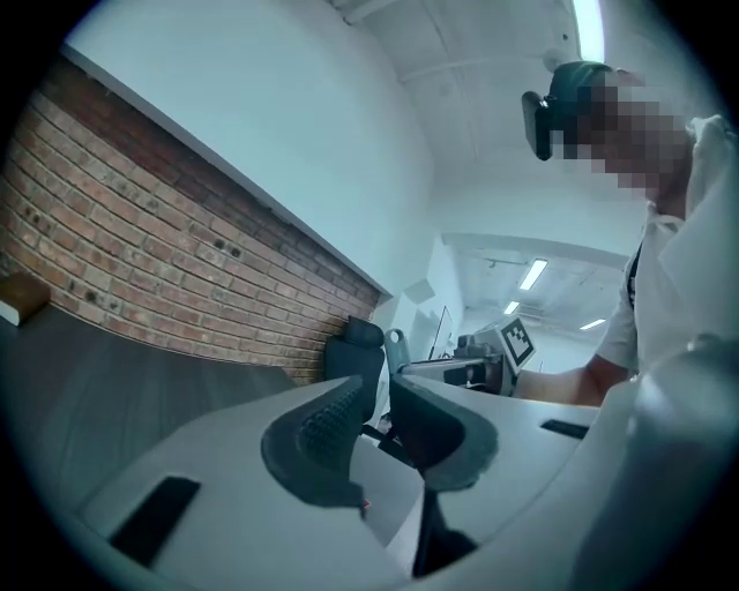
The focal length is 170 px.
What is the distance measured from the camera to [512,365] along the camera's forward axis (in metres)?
0.162

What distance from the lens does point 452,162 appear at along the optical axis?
159.4 centimetres

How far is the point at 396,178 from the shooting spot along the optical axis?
1.126 meters

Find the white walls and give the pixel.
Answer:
[288,126]

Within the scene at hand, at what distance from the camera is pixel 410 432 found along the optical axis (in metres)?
0.085

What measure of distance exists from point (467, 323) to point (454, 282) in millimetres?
2919

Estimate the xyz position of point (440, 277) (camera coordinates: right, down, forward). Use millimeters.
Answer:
(660, -139, 1591)

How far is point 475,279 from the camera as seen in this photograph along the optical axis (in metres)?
3.846

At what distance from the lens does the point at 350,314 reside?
1.170m

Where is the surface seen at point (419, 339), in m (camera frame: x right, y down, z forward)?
(0.629, 0.620, 2.169)

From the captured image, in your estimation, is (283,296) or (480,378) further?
(283,296)

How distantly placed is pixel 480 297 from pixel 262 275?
5.485 meters

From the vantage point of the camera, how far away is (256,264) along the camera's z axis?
0.642 m

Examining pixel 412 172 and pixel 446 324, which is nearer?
pixel 412 172

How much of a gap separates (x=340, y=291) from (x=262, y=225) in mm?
570

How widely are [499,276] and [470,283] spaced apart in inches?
33.58

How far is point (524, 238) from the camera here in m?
1.068

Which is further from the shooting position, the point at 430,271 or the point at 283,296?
the point at 430,271
